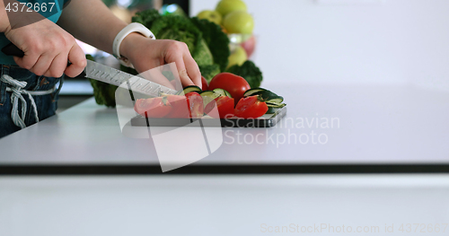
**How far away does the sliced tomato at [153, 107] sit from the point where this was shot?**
approximately 32.7 inches

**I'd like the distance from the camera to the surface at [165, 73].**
approximately 39.4 inches

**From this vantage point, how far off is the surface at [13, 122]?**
approximately 36.6 inches

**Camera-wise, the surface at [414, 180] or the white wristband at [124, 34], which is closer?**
the surface at [414, 180]

